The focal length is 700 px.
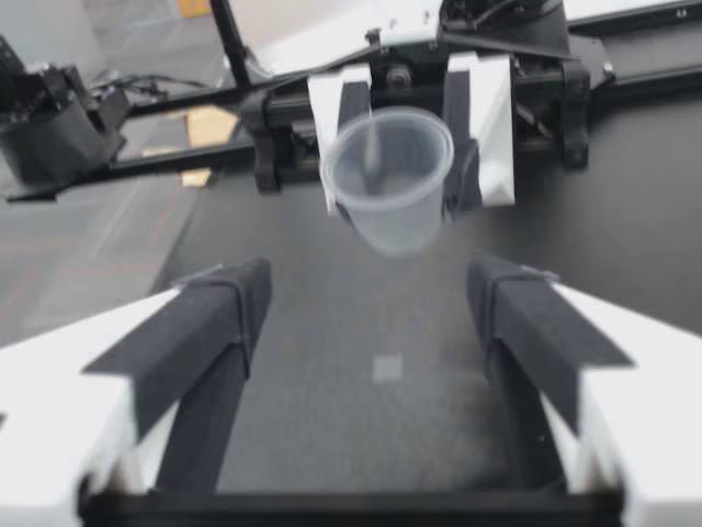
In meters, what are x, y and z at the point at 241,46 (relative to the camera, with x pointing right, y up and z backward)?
(-0.130, 0.279, -0.860)

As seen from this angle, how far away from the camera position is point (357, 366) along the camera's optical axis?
46.1 centimetres

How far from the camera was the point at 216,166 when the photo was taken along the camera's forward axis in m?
0.746

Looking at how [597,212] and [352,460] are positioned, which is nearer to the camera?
[352,460]

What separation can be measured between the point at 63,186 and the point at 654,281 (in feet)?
1.926

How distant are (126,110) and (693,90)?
63.7cm

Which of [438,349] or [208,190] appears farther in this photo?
[208,190]

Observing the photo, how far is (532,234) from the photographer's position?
1.740 ft

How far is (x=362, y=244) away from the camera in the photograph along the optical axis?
0.571 meters

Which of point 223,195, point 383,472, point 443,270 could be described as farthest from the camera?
point 223,195

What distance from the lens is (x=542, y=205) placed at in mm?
557

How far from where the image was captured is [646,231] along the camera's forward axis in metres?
0.503

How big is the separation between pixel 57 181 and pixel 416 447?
526 mm

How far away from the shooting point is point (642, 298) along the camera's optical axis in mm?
451

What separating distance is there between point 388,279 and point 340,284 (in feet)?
0.124

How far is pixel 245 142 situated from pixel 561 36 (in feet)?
1.068

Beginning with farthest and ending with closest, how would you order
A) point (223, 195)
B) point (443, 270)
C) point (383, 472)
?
point (223, 195)
point (443, 270)
point (383, 472)

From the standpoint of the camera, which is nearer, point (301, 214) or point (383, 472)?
point (383, 472)

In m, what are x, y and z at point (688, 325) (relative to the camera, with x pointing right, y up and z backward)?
(0.207, -0.032, -0.424)

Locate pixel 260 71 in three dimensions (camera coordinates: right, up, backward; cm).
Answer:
(-11.0, 25.5, -88.4)

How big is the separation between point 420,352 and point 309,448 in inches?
3.82

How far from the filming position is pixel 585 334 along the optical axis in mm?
79

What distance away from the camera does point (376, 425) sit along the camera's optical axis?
418mm
